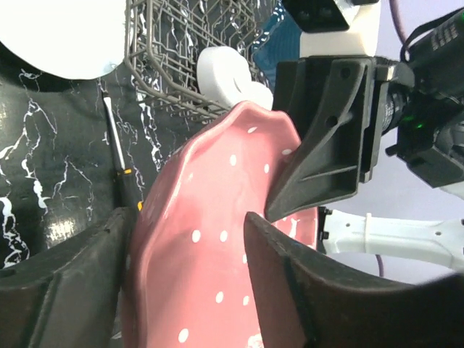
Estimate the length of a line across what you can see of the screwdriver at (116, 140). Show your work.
Physical size ≈ 14.4 cm
Endpoints: (104, 91), (132, 206)
Size in pixels = √((132 − 104)² + (206 − 91)²) = 118 px
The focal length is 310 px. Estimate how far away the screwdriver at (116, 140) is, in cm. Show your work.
Distance from the camera = focal length × physical size ÷ size in pixels = 310 × 14.4 ÷ 118 = 37.8 cm
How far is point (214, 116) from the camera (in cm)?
54.0
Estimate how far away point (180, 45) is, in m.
0.49
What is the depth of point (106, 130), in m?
0.38
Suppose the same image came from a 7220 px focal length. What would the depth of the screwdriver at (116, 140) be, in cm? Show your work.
Distance from the camera = focal length × physical size ÷ size in pixels = 7220 × 14.4 ÷ 118 = 881.1 cm
